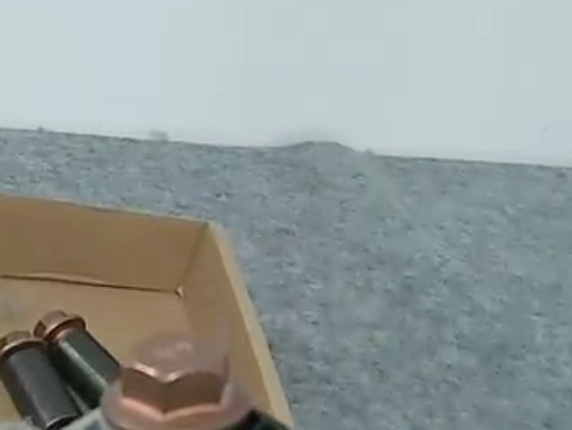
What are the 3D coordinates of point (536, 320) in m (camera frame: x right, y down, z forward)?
(0.119, 0.051, 0.376)

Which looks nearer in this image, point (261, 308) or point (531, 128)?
point (261, 308)

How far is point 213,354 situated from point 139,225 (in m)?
0.208

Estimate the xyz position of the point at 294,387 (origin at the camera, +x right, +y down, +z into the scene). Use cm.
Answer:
(0.3, 6.4, 28.5)

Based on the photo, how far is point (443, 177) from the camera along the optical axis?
1.610ft

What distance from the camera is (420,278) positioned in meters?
0.379

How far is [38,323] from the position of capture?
0.256 meters

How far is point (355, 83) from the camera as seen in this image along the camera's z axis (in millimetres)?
515

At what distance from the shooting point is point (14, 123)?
42.8 cm

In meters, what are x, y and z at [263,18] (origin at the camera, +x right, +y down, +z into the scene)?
(-0.013, -0.112, 0.461)

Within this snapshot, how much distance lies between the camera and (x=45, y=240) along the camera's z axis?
0.978 ft

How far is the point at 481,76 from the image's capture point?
21.99 inches

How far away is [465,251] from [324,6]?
169 mm

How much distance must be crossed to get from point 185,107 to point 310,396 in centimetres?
23.9

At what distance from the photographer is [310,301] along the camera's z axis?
1.104 feet

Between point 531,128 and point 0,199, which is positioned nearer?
point 0,199

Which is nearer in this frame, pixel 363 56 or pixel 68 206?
pixel 68 206

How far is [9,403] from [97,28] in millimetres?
241

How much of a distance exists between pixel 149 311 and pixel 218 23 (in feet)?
0.681

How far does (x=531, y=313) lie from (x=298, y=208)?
0.126m

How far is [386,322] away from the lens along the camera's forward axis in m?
0.339

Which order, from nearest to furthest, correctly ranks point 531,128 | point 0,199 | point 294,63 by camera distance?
point 0,199
point 294,63
point 531,128

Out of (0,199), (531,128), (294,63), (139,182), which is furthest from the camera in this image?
(531,128)
